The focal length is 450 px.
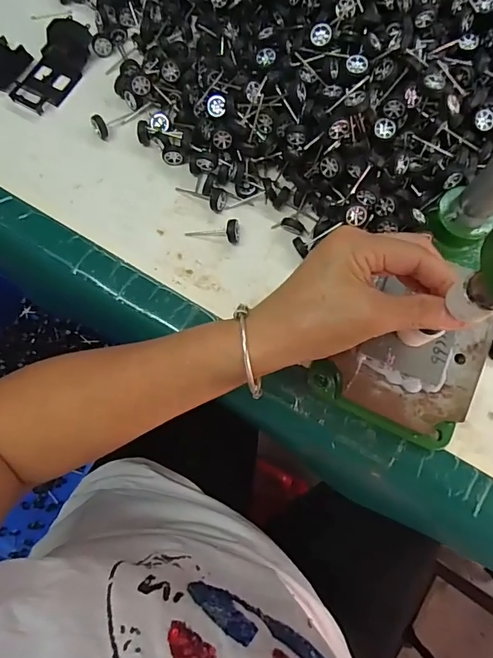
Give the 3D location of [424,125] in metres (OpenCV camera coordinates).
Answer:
(0.143, -0.164, 0.356)

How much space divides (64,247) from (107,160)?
0.09 m

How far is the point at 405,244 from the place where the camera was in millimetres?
257

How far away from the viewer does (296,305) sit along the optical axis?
26.3 centimetres

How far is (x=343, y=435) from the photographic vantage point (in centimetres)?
35.3

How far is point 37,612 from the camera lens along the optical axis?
8.38 inches

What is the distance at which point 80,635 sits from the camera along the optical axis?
0.682 ft

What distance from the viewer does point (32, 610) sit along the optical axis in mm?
213

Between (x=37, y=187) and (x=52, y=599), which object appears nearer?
(x=52, y=599)

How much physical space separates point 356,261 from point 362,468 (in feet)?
0.60

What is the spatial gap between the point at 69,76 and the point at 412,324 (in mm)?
395

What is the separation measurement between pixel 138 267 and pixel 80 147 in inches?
5.33

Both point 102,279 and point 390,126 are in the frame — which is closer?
point 390,126

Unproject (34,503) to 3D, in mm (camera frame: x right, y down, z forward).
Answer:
(-278, 228, 599)

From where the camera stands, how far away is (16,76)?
0.42 metres

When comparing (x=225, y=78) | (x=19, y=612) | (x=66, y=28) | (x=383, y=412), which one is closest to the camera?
(x=19, y=612)

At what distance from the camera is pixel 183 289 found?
377mm

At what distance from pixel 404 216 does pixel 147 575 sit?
0.31 metres

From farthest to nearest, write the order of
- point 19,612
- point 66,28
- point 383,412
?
point 66,28, point 383,412, point 19,612

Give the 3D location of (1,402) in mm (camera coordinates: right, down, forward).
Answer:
(-154, 46, 283)

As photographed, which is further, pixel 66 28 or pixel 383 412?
pixel 66 28

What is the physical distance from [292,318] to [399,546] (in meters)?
0.38

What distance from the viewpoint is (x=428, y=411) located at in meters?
0.33
